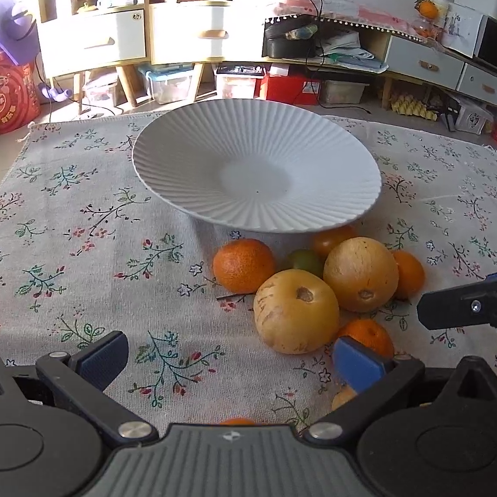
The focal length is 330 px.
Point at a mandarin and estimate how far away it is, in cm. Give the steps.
Position in the image: (243, 264)
Edges: (222, 285), (263, 243)
Size in pixels = √((263 - 222)² + (285 - 243)²) = 59 px
True size ≈ 3.6 cm
Distance from the camera = focal length × true size / size in pixels = 330 × 3.6 / 59 = 20.1 cm
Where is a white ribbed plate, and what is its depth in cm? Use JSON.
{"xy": [197, 190], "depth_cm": 24.7}
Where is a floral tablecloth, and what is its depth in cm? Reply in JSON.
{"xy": [76, 243], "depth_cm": 22.5}
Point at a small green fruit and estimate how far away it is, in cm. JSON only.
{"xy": [305, 261], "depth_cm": 20.8}
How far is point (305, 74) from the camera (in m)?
1.078
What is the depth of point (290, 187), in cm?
27.8
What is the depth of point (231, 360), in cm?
17.8
